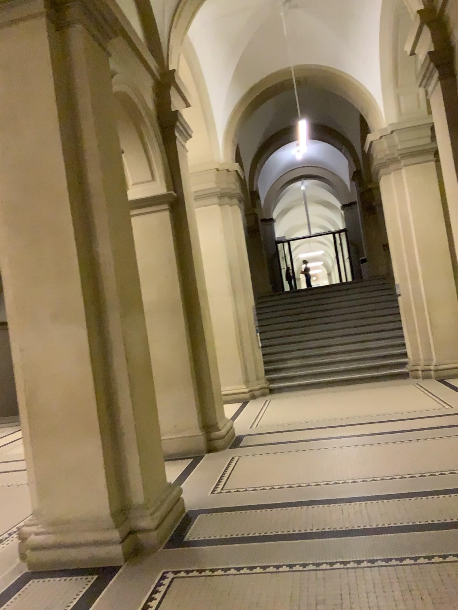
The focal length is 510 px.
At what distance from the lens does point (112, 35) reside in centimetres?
443

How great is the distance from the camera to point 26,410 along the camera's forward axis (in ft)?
12.2

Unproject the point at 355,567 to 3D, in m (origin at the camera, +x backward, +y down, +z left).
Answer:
(-2.91, 1.54, -0.73)

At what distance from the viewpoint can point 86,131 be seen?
3871 mm

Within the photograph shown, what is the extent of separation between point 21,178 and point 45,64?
2.80 ft

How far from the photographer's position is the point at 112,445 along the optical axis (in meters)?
3.72

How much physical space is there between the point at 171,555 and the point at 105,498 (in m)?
0.61

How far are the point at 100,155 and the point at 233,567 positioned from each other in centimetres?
307

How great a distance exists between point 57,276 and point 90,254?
29 centimetres

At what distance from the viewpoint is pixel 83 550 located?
3467 millimetres

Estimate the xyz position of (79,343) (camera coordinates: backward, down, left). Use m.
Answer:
(-3.64, 0.32, 1.07)

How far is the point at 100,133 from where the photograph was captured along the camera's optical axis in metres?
3.99

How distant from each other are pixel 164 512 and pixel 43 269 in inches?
79.1

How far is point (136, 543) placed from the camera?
3449mm

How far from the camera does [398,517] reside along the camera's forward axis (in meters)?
3.48

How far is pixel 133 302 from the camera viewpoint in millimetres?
3947

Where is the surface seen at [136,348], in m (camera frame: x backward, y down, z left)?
(-3.86, 0.38, 0.70)

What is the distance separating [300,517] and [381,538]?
67 cm
